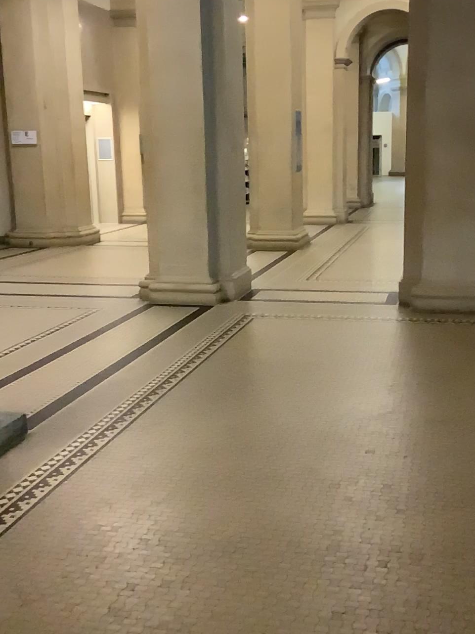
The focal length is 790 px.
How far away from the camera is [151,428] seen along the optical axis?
434 centimetres

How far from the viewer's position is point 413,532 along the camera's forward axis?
313cm

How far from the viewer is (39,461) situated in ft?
13.0

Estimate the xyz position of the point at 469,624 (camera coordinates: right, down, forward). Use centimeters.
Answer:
(75, 99, 253)

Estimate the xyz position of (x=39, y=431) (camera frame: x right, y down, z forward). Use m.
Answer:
(-1.06, 0.62, 4.33)

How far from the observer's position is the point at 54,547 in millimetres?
3138

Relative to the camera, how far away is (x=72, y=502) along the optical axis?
11.5 feet

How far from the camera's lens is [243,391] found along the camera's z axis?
4878mm

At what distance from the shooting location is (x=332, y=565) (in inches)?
115

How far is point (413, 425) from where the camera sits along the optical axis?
4277mm

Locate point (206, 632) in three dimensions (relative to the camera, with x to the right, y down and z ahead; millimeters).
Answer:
(-97, 1006, 2551)

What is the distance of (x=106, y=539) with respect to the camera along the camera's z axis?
10.4 feet

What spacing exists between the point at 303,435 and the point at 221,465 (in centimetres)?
55
